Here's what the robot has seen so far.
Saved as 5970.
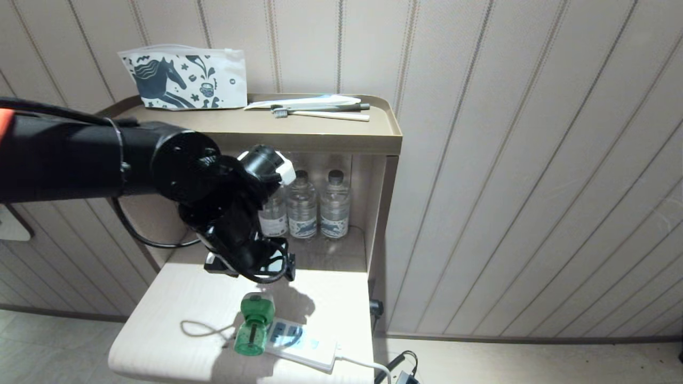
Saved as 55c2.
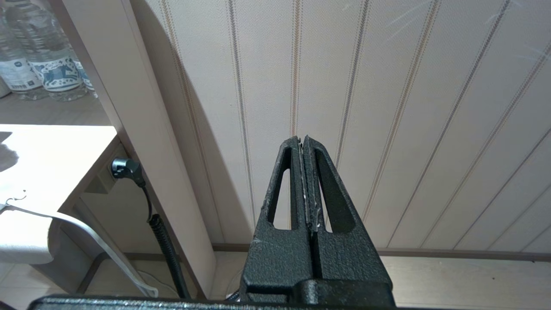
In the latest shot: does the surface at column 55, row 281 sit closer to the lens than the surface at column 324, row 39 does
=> No
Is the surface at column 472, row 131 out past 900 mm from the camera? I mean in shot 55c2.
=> No
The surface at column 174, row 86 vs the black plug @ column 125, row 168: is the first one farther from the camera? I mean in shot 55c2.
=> Yes
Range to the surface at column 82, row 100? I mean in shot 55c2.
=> 523 mm
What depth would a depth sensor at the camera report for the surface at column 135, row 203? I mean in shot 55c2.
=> 831 mm
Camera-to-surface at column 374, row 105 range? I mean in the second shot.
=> 538 mm
